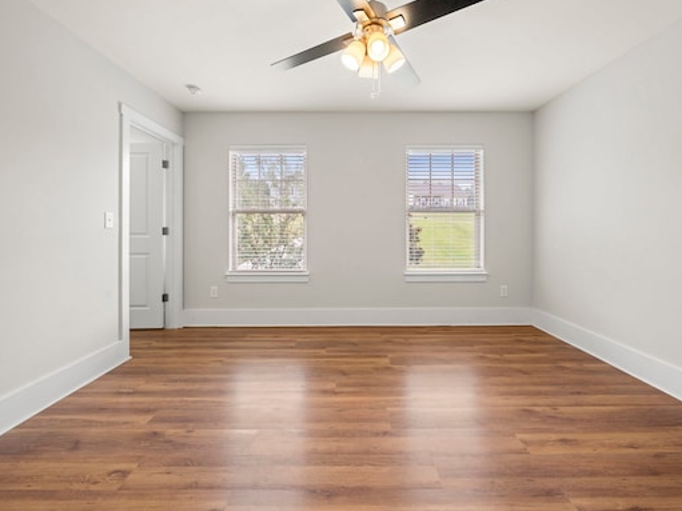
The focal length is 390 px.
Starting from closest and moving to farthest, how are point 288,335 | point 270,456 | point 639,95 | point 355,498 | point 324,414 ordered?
1. point 355,498
2. point 270,456
3. point 324,414
4. point 639,95
5. point 288,335

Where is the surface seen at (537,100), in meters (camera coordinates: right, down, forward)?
(2.11, -1.66, 4.07)

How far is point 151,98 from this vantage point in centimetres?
386

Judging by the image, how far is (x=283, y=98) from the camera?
160 inches

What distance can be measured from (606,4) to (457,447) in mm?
2705

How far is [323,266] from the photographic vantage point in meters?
4.63

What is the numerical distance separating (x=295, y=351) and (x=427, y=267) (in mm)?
1907

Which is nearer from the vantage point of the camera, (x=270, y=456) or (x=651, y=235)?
(x=270, y=456)

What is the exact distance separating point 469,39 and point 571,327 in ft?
9.18

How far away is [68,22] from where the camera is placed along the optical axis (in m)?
2.65

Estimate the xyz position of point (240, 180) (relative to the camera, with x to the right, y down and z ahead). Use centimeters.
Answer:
(-117, -89, 468)

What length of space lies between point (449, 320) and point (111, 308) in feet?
11.2

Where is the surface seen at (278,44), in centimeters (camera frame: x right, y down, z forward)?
(-46, -156, 289)

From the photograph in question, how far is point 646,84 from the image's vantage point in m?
2.72

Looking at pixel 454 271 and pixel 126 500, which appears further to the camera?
pixel 454 271

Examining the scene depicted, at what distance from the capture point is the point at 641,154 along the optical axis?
279 cm

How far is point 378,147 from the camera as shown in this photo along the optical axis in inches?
179

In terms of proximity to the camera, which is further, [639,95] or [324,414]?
[639,95]

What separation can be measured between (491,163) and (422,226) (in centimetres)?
109

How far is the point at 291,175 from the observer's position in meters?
4.64

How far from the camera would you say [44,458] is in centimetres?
195

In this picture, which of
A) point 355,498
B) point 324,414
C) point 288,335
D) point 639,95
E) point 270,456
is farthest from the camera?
point 288,335

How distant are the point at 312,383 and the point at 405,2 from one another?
8.41ft
